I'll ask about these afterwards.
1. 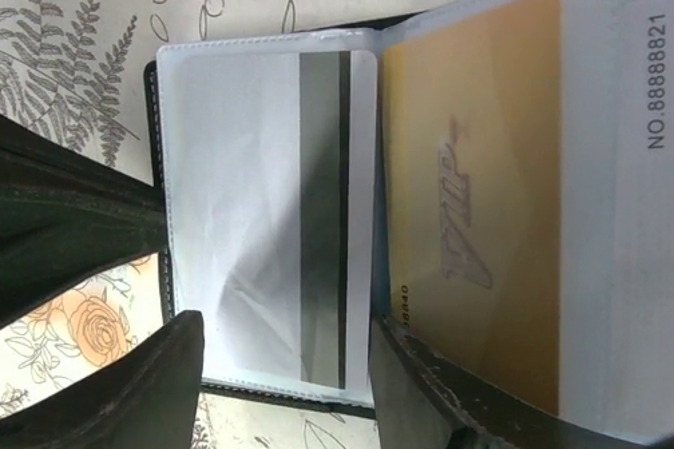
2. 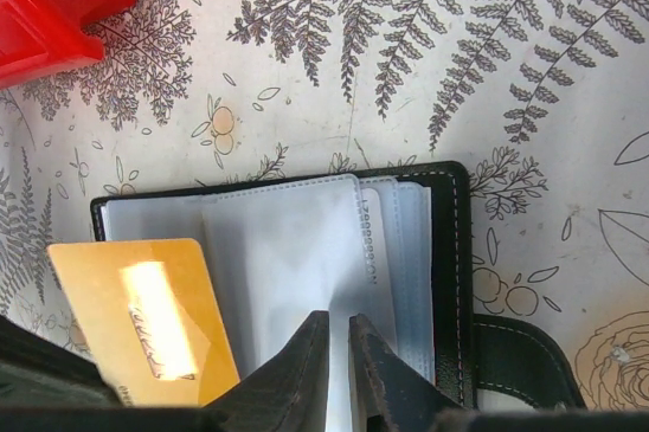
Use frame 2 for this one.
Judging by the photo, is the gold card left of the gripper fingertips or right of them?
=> left
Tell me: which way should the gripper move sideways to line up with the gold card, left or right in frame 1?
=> right
